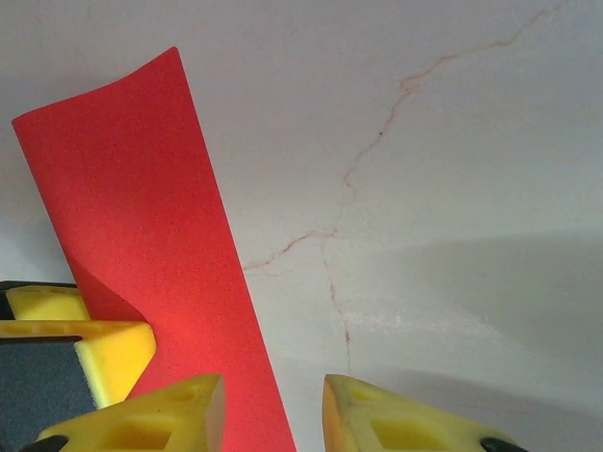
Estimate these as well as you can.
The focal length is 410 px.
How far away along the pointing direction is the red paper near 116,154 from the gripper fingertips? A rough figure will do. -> 101 mm
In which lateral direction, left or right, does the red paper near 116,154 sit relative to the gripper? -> left
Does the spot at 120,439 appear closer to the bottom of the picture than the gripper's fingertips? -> yes
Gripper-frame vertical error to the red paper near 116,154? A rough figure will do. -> 30 mm up
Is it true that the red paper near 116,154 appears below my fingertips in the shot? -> no
